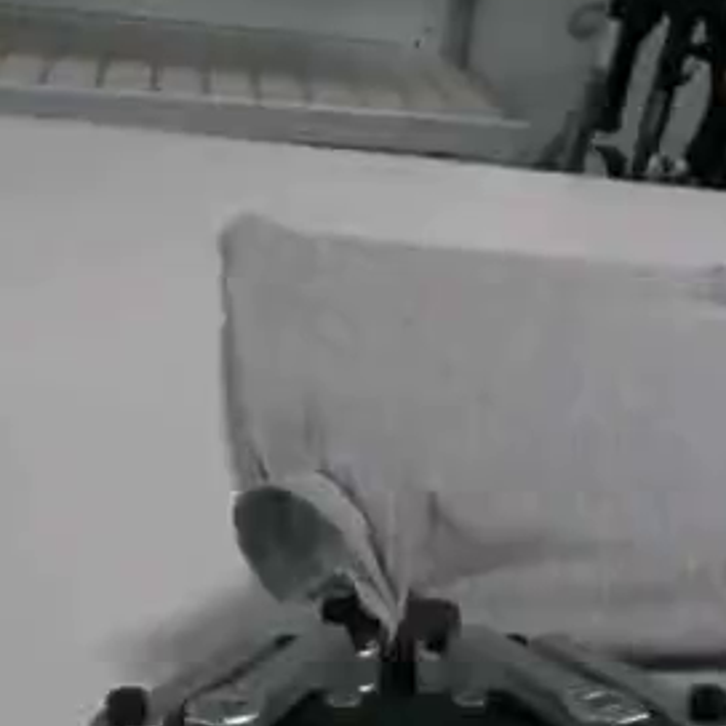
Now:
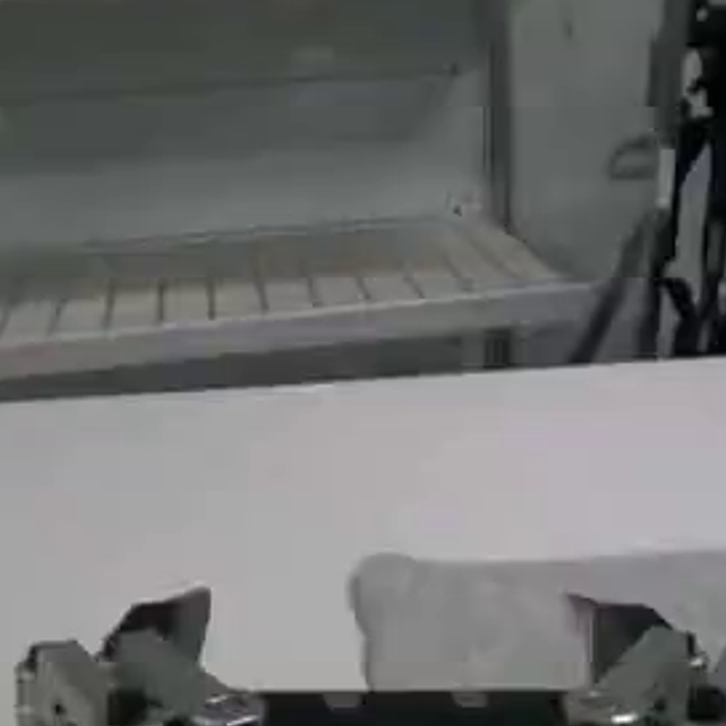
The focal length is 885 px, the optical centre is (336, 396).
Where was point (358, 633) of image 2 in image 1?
[237, 312]
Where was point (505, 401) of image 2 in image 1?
[417, 179]
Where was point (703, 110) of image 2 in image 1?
out of view
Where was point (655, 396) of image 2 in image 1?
[556, 197]
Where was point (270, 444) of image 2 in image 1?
[187, 175]
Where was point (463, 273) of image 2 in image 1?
[410, 96]
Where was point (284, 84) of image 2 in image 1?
out of view
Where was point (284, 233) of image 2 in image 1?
[239, 33]
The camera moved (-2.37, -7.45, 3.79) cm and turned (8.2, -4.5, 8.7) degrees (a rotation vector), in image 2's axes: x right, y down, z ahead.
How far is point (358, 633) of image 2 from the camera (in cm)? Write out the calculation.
Match in image 1: (237, 312)
Lens distortion: small
Without the rotation = (237, 312) rotated by (-8.2, 4.5, -8.7) degrees = (305, 449)
Parallax in y = 449 - 633 = -184 px
Pixels from centre = 449 - 396 = 53 px
Depth = (focal length * move down - pixels from centre * move ahead) / parallax = (885 * (-7.45) - 53 * 3.79) / (-184) = (-6593.25 - 200.87) / (-184) = -6794.12 / (-184) = 36.9 cm
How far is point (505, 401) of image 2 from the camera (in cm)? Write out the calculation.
Match in image 1: (417, 179)
Lens distortion: small
Without the rotation = (417, 179) rotated by (-8.2, 4.5, -8.7) degrees = (461, 293)
Parallax in y = 293 - 401 = -108 px
Pixels from centre = 293 - 396 = -103 px
Depth = (focal length * move down - pixels from centre * move ahead) / parallax = (885 * (-7.45) - (-103) * 3.79) / (-108) = (-6593.25 - (-390.37)) / (-108) = -6202.88 / (-108) = 57.4 cm
